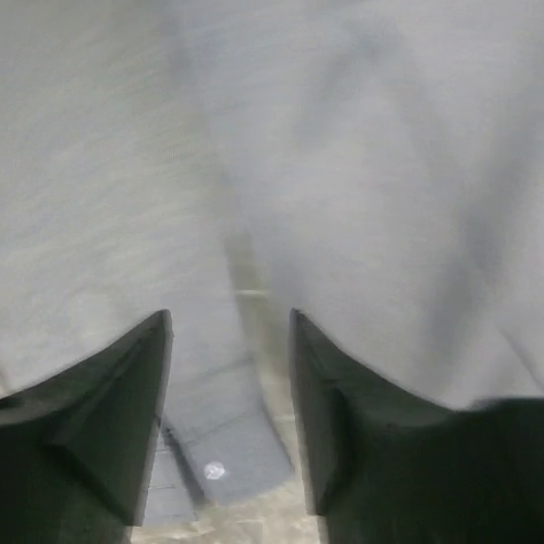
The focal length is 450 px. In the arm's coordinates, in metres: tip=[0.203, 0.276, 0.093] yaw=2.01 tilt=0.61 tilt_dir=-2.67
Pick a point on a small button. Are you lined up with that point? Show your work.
Small button: pixel (214, 468)
Going straight down, the gripper lands at: (238, 260)
Gap right in the image ≈ -0.016 m
Gap up in the image ≈ -0.128 m
Image right, in the arm's axes = (cos(yaw), sin(yaw)) = (cos(2.01), sin(2.01)) = (-0.425, 0.905)
Image up, in the arm's axes = (-sin(yaw), cos(yaw)) = (-0.905, -0.425)
Move = gap right × image right + gap up × image up = -0.016 × (-0.425, 0.905) + (-0.128) × (-0.905, -0.425) = (0.123, 0.040) m
Target = tip + move = (0.203, 0.276) + (0.123, 0.040) = (0.326, 0.316) m
Distance to move = √(0.123² + 0.040²) = 0.129 m
Lined up (within 0.02 m)? 0.129 ≥ 0.02, so no
